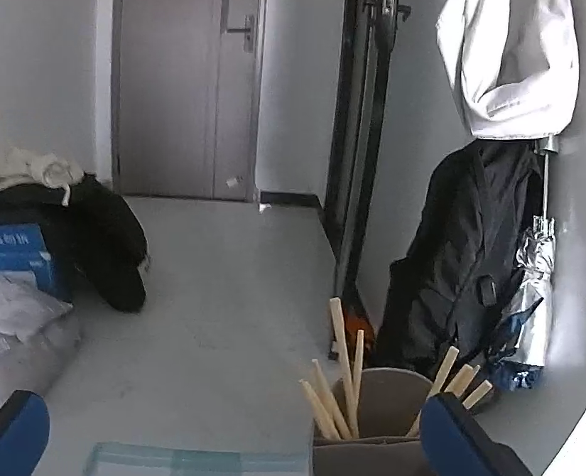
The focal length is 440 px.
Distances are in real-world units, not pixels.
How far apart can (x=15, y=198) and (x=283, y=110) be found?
1.641 m

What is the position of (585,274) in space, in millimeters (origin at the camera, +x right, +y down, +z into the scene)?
(373, 36, 464)

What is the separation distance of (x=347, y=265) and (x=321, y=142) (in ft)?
4.885

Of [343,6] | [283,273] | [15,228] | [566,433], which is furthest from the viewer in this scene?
[343,6]

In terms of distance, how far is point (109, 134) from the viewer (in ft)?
7.702

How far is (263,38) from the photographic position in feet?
7.391

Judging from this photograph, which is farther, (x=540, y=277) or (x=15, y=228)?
(x=15, y=228)

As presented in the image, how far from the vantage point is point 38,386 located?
2.978 ft

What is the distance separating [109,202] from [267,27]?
150.4cm

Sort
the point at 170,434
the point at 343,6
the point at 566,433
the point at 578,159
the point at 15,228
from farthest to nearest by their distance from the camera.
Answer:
the point at 343,6, the point at 15,228, the point at 170,434, the point at 578,159, the point at 566,433

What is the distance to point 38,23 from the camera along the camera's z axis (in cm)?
141.0

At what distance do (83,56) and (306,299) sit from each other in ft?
5.431

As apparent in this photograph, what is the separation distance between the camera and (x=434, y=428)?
100mm

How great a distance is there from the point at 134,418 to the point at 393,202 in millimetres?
892

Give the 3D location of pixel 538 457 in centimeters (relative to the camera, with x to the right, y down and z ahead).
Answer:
(35.4, 29.0, 48.5)

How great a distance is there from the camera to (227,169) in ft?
8.333

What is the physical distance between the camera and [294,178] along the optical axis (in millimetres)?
2583

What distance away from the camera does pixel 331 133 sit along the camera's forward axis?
8.112ft

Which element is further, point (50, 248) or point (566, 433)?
point (50, 248)

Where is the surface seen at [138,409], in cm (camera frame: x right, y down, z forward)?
(-37.5, 42.3, 97.6)

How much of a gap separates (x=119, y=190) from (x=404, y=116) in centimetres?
195.6

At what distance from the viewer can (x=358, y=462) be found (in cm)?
27.7

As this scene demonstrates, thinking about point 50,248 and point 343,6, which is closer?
point 50,248
